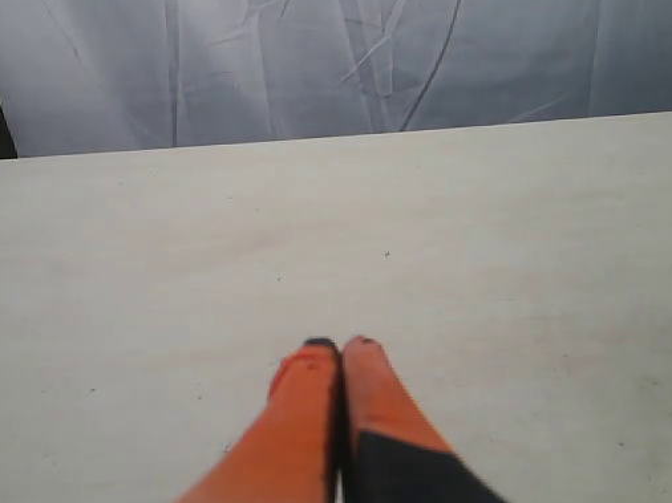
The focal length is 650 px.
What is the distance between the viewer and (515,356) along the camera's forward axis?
1.333 feet

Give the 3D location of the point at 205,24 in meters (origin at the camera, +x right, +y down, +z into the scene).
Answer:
(-0.151, -0.263, 0.744)

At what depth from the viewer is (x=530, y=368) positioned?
397 mm

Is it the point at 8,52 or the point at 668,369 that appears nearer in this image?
the point at 668,369

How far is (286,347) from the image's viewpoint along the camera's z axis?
0.426 metres

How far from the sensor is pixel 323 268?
0.497m

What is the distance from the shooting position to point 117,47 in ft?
2.490

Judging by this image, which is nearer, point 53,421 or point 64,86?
point 53,421

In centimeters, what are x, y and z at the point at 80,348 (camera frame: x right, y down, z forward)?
(-16.9, 6.4, 43.9)

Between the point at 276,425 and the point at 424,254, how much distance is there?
1.398 ft

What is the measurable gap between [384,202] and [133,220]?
22.1 centimetres

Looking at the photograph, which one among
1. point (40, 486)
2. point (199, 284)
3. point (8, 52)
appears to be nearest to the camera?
point (40, 486)

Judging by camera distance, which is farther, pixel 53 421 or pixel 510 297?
pixel 510 297

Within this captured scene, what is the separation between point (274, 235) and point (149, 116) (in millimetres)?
355

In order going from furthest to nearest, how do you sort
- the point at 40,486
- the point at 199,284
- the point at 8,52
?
1. the point at 8,52
2. the point at 199,284
3. the point at 40,486

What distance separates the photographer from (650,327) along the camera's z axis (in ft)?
1.381

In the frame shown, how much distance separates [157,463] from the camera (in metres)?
0.359

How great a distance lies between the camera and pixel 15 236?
22.19 inches

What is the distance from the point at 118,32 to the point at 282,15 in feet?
0.629

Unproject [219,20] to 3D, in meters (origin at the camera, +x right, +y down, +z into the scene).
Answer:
(-0.134, -0.267, 0.742)

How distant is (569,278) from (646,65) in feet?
1.444

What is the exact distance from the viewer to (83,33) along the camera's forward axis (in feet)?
2.460

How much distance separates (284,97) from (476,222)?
347mm
